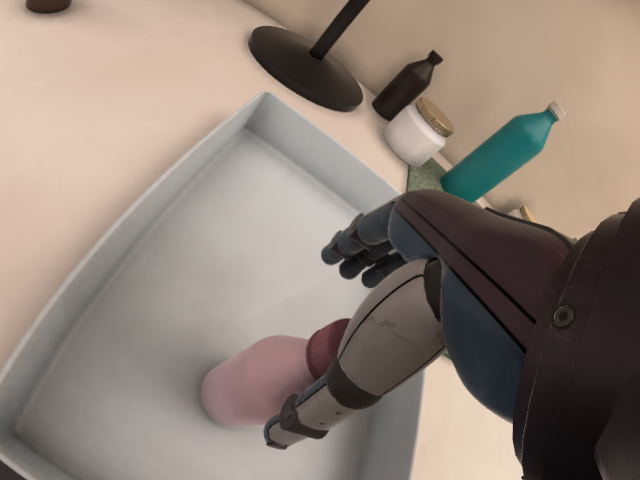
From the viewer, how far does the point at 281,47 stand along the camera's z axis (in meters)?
0.489

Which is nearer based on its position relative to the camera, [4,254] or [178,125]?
[4,254]

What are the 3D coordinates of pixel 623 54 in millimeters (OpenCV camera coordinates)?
(648, -396, 410)

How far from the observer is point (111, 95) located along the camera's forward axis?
26.7cm

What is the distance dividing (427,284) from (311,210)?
0.277m

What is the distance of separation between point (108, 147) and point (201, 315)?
169 millimetres

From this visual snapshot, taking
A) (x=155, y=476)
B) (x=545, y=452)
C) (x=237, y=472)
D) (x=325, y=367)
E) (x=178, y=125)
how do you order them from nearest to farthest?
(x=545, y=452)
(x=325, y=367)
(x=155, y=476)
(x=237, y=472)
(x=178, y=125)

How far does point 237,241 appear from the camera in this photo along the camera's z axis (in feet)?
0.892

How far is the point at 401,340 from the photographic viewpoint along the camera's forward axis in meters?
0.074

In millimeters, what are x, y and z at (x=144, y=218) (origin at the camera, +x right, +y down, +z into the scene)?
(-118, -14, 201)

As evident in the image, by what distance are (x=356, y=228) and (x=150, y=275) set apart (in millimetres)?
153

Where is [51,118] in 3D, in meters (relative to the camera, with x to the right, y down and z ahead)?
(-0.241, -0.109, 0.214)

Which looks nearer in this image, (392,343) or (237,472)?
(392,343)

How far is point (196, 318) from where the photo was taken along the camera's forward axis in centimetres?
21.7

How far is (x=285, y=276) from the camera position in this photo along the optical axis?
11.12 inches

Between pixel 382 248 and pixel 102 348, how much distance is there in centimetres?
17.9

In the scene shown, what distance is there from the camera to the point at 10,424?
0.104 m

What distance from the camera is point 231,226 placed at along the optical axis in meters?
0.276

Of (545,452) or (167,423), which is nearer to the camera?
(545,452)

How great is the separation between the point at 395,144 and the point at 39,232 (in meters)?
0.518

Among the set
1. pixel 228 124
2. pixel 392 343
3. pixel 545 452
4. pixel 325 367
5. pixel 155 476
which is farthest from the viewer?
pixel 228 124

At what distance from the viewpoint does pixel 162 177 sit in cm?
19.1

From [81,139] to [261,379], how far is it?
25.3 centimetres
